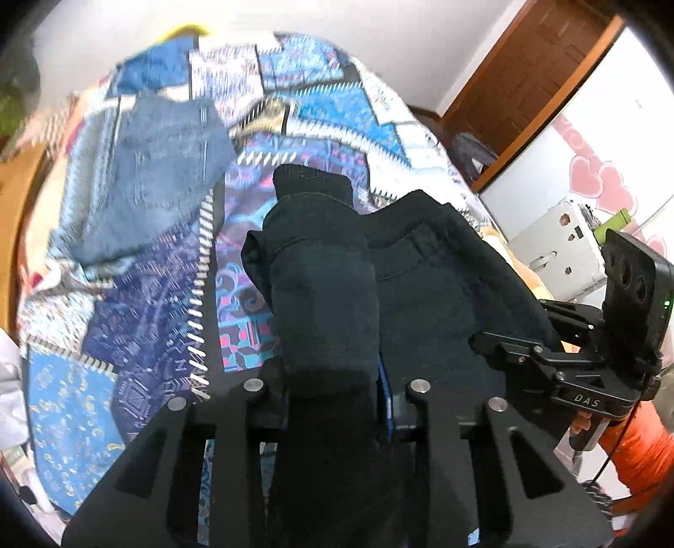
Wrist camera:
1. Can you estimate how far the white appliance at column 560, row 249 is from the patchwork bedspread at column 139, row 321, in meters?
1.200 m
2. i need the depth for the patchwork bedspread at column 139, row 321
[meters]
0.179 m
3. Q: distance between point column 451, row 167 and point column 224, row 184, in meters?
0.518 m
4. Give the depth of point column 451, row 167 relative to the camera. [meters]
0.545 m
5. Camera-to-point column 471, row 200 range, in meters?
0.519 m
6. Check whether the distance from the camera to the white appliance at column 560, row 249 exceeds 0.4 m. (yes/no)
yes
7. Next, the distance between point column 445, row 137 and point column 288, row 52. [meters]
1.883 m
